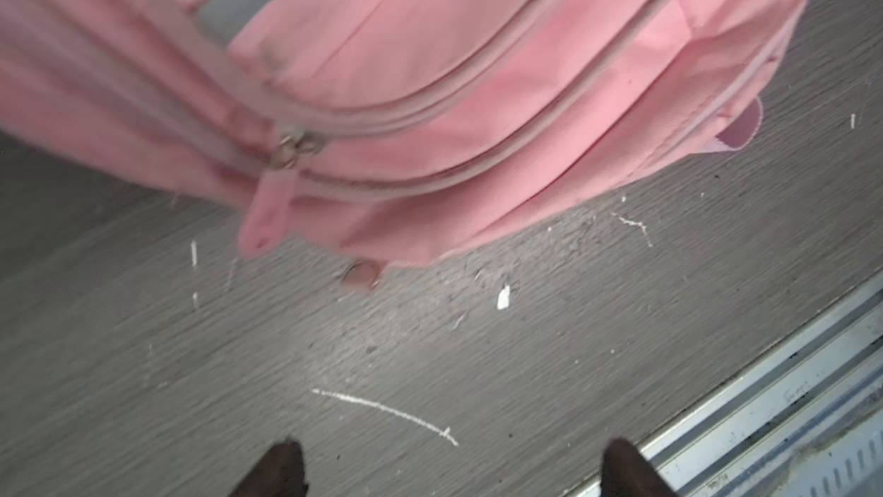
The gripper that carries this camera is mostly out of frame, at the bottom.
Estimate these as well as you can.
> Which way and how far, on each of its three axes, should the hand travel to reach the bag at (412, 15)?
1 centimetre left, 7 centimetres up, 7 centimetres forward
